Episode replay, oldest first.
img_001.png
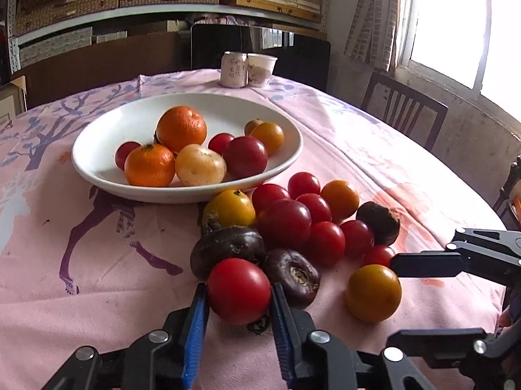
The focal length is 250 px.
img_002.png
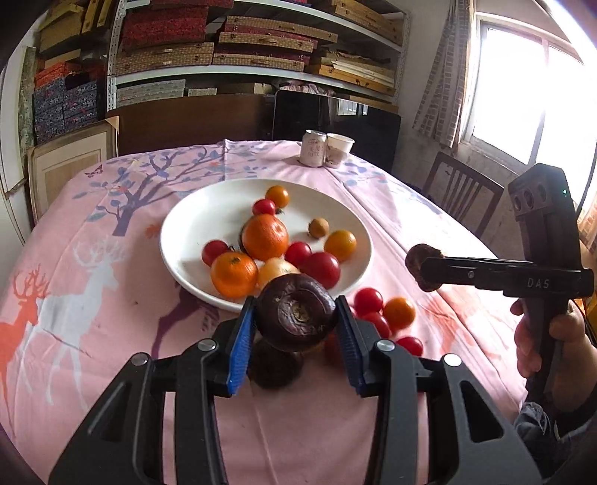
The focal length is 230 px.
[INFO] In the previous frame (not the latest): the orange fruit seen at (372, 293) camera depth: 12.3 cm
